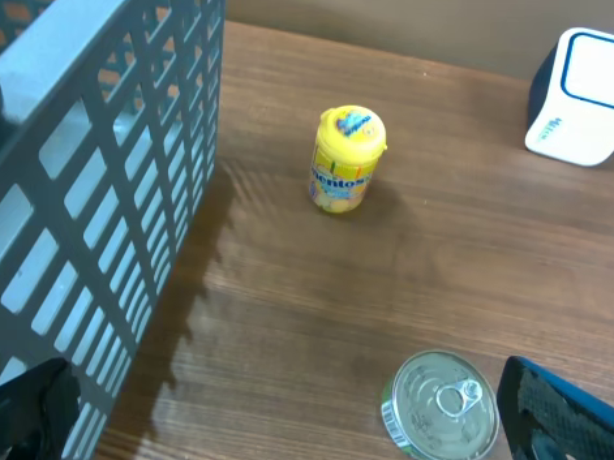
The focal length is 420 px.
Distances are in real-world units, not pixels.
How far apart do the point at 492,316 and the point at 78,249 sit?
1.104 feet

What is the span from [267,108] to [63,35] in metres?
0.40

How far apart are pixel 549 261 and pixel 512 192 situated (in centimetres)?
8.3

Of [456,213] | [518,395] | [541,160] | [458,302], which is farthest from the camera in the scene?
[541,160]

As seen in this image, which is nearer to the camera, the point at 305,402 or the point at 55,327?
the point at 55,327

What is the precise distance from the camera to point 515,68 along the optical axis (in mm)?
565

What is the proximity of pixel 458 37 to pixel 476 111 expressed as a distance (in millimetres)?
108

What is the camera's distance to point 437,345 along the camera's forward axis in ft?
1.16

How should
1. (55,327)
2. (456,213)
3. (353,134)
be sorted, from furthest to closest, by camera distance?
(456,213), (353,134), (55,327)

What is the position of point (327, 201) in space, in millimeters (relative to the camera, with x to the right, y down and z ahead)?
(19, -26, 391)

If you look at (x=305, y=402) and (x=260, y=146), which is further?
(x=260, y=146)

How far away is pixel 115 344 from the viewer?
0.23m

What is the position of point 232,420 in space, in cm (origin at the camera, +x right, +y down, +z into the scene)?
(-5.4, 13.8, 30.3)

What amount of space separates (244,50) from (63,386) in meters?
0.52

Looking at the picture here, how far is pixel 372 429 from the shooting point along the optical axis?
1.024ft

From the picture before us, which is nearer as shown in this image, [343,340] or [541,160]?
[343,340]

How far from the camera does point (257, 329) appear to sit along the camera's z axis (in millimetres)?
342

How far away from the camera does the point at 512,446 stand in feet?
0.30

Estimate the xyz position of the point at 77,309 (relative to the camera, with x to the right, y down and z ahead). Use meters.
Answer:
(-0.092, 0.032, 0.165)

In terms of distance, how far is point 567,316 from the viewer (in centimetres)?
38.2

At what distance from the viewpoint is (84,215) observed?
150 mm

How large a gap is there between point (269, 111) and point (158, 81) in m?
0.30

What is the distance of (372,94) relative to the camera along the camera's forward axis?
513 mm
